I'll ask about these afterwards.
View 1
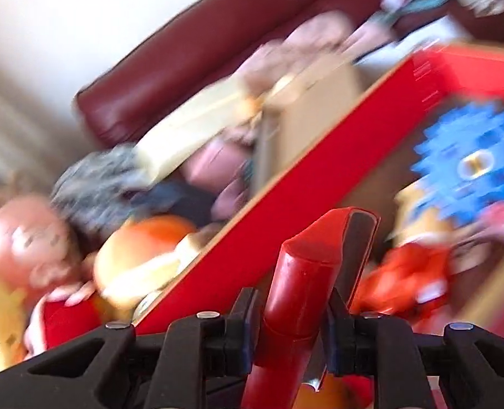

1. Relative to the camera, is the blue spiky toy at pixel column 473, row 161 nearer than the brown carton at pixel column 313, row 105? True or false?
true
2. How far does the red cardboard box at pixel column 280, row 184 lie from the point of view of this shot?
0.43 m
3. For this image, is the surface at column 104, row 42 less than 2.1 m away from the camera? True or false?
true
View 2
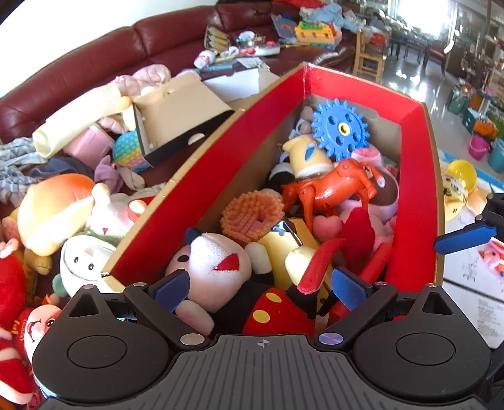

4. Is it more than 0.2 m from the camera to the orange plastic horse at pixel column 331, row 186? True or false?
true
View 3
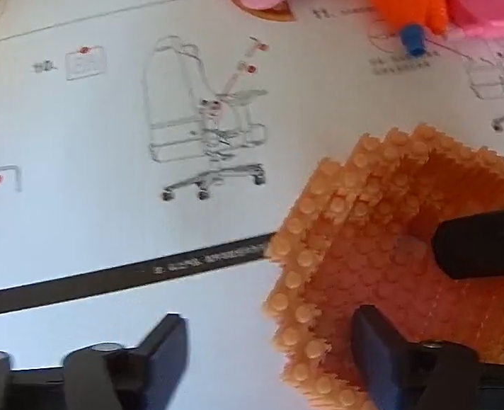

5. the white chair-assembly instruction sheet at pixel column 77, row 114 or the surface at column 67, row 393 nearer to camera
the surface at column 67, row 393
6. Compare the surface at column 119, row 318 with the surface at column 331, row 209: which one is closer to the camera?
the surface at column 331, row 209
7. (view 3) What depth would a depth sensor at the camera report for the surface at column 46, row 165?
0.21 m
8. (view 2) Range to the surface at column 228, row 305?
0.20 m
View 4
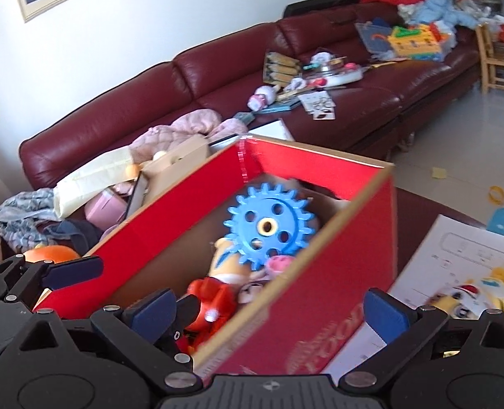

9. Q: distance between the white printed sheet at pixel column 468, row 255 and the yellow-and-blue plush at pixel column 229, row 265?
0.39 m
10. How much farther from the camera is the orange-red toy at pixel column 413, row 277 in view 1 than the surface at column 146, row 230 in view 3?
0.10 m
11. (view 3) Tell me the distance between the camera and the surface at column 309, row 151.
0.22 m
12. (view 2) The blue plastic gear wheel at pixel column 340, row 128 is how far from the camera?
0.40 m
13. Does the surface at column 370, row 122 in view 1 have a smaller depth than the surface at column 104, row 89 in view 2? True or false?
true
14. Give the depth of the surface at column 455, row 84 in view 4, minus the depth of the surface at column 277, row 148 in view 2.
1.20 m
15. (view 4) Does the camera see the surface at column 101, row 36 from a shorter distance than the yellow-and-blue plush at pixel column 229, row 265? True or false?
false
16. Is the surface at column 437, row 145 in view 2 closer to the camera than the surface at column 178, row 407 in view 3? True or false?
false
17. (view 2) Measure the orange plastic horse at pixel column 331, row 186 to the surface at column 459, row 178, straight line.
0.48 m
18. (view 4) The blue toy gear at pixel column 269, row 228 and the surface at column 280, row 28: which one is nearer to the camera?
the blue toy gear at pixel column 269, row 228
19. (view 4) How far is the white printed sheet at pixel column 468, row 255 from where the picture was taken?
0.41 m
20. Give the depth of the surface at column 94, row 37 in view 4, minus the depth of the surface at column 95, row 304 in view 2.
1.24 m
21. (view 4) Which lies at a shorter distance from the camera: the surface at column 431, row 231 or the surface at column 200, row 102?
the surface at column 431, row 231
